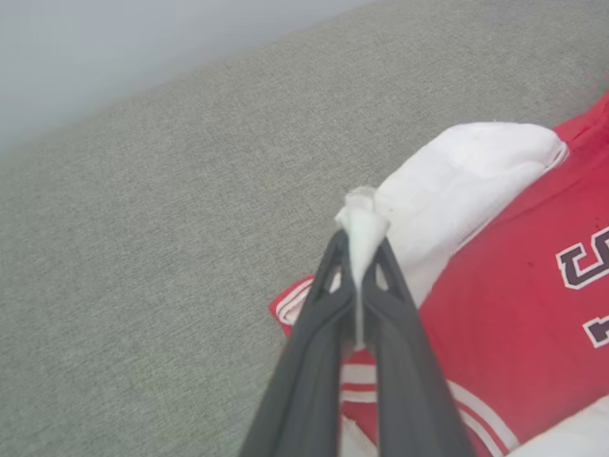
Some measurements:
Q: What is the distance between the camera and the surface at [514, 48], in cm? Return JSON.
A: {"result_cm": 29.7}
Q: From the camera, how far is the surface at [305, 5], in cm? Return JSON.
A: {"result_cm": 51.6}
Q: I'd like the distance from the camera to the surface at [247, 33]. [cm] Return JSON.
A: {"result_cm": 51.6}
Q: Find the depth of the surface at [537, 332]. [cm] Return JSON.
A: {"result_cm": 18.6}
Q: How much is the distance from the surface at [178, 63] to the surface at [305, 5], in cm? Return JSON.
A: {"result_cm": 18.2}
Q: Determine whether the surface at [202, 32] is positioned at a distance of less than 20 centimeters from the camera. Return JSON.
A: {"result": false}
